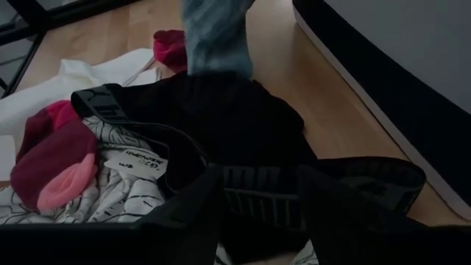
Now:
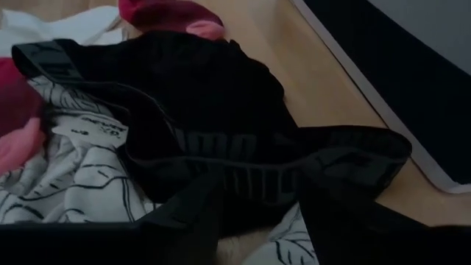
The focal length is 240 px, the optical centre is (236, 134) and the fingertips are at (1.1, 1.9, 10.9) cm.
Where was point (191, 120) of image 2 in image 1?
[222, 154]
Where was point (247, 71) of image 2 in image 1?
[270, 110]
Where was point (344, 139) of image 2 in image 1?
[361, 170]
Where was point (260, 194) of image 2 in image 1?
[284, 221]
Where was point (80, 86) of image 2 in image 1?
[126, 125]
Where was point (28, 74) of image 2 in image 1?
[82, 114]
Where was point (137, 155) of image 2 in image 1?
[175, 186]
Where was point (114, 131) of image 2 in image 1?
[153, 163]
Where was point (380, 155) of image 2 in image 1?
[396, 184]
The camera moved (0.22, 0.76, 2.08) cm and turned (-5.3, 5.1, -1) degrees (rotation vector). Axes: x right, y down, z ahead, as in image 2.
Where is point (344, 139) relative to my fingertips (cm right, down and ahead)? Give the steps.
Match in image 1: (361, 170)
Lens distortion: small
Without the rotation = (361, 170) rotated by (5.3, -5.1, 1) degrees = (334, 148)
Disparity in x = 334 − 344 = -10 px
Pixels from centre = 334 − 236 = 98 px
Depth = (focal length × move right − pixels from centre × move ahead) ÷ disparity = (240 × 0.22 − 98 × 2.08) ÷ (-10) = (52.8 − 203.84) ÷ (-10) = -151.04 ÷ (-10) = 15.1 cm
Right of the camera = (x − centre x) × depth ÷ focal length = (344 − 236) × 15.1 ÷ 240 = 6.8 cm
Down from the camera = (y − centre y) × depth ÷ focal length = (139 − 134) × 15.1 ÷ 240 = 0.3 cm
From the fingertips = (right, down, depth) − fingertips = (6.8, 0.3, 15.1) − (1.1, 1.9, 10.9) = (5.7, -1.6, 4.2) cm
Between the fingers? no
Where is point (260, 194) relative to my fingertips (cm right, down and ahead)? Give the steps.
Match in image 1: (284, 221)
Lens distortion: small
Without the rotation = (284, 221) rotated by (5.3, -5.1, 1) degrees = (260, 196)
Disparity in y = 196 − 194 = 2 px, too small to triangulate
Depth by eye ≈ 13.7 cm
Right of the camera = (x − centre x) × depth ÷ focal length = (260 − 236) × 13.7 ÷ 240 = 1.4 cm
Down from the camera = (y − centre y) × depth ÷ focal length = (194 − 134) × 13.7 ÷ 240 = 3.4 cm
From the fingertips = (right, down, depth) − fingertips = (1.4, 3.4, 13.7) − (1.1, 1.9, 10.9) = (0.3, 1.5, 2.8) cm
Between the fingers? no
